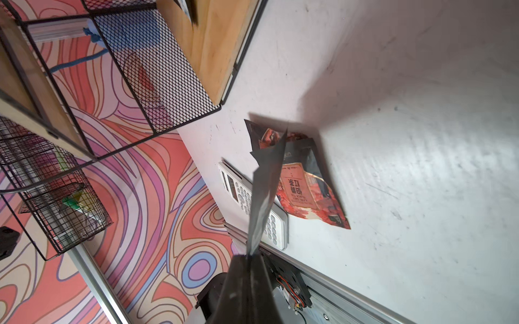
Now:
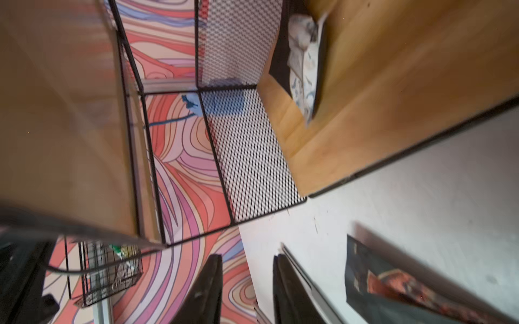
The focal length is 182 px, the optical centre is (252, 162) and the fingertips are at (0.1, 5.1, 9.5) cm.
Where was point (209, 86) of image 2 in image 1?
[102, 8]
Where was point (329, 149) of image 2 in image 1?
[213, 49]
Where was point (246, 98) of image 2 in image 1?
[156, 24]
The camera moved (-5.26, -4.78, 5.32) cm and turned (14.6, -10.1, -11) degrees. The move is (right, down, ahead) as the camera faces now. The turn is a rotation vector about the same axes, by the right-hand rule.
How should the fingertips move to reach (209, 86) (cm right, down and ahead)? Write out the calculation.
Same point in image 1: (102, 8)
Lens distortion: small, but non-square pixels can throw off triangulation
Depth by eye ≈ 23.2 cm
Right of the camera ≈ -5.4 cm
Down from the camera ≈ -9.0 cm
Offset = (right, down, depth) - fingertips = (-5.4, -9.0, 23.2) - (0.1, 5.1, 9.5) = (-5.5, -14.1, 13.7) cm
Between the fingers? no
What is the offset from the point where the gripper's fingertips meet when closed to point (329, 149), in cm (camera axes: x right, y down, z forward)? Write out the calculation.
Same point in image 1: (213, 49)
Lens distortion: small
Corrected for the turn = (213, 49) rotated by (-14.6, 10.1, 11) degrees = (263, 105)
Parallax in x = 263 - 329 = -66 px
Pixels from centre = 263 - 252 = 11 px
Depth = (focal length × move right - pixels from centre × move ahead) / parallax = (182 × (-5.26) - 11 × 5.32) / (-66) = (-957.32 - 58.52) / (-66) = -1015.84 / (-66) = 15.4 cm
Right of the camera = (x - centre x) × depth / focal length = (329 - 252) × 15.4 / 182 = 6.5 cm
Down from the camera = (y - centre y) × depth / focal length = (149 - 162) × 15.4 / 182 = -1.1 cm
Offset = (right, down, depth) - fingertips = (6.5, -1.1, 15.4) - (0.1, 5.1, 9.5) = (6.4, -6.2, 5.9) cm
Between the fingers? no
